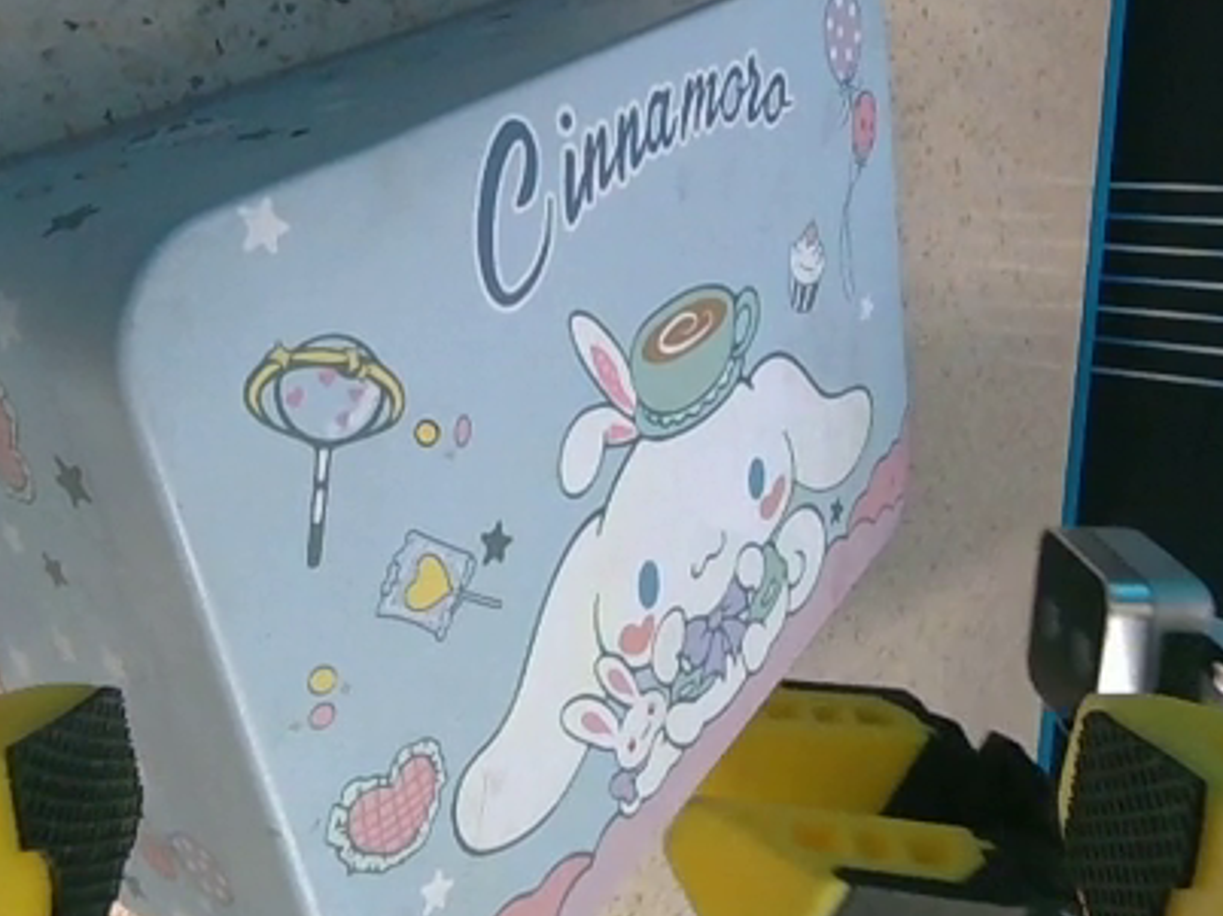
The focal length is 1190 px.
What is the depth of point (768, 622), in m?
0.222
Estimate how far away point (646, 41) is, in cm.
17.1
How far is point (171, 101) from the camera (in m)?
0.197
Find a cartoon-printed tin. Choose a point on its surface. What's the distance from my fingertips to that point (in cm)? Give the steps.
Where the fingertips would meet: pixel (590, 750), depth: about 9.3 cm
Cartoon-printed tin: pixel (415, 406), depth: about 14.2 cm
Forward = object depth - fingertip depth = 14.2 - 9.3 = 4.9 cm
Right of the fingertips: about -2.0 cm
Down from the fingertips: about -2.3 cm
Total distance = sqrt(forward^2 + right^2 + down^2) = sqrt(4.9^2 + (-2.0)^2 + (-2.3)^2) = 5.8 cm
